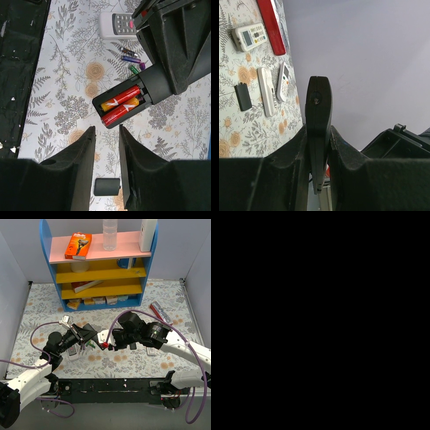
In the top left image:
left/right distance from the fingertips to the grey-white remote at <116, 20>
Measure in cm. right: 1.7
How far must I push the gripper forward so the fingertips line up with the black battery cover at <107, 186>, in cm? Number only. 2.9
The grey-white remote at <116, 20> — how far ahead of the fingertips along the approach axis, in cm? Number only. 28.9
